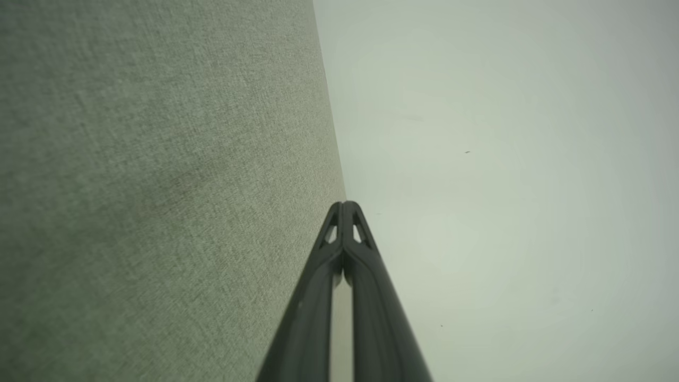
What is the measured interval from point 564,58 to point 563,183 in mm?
175

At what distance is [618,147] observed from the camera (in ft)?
1.072

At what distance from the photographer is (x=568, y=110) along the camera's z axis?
33.7 centimetres

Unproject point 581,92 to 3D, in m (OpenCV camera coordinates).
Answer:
(0.323, -0.121, 0.325)

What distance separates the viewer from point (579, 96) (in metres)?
0.327

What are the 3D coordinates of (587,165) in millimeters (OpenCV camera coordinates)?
(358, -26, 354)

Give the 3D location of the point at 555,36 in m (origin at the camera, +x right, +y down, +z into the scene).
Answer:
(0.283, -0.191, 0.319)

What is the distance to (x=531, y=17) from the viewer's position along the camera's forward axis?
12.65 inches

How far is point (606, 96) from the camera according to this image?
12.40 inches

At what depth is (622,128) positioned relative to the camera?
12.50 inches

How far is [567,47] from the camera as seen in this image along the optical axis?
12.51 inches

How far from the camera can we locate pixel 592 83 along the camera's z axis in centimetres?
31.7

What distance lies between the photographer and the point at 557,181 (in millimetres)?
372
